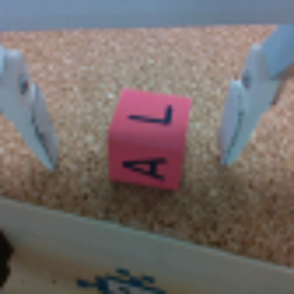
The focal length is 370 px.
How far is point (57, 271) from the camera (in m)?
0.264
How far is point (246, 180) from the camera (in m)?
0.195
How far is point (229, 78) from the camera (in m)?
0.244
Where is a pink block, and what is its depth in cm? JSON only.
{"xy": [148, 134], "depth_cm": 15.9}
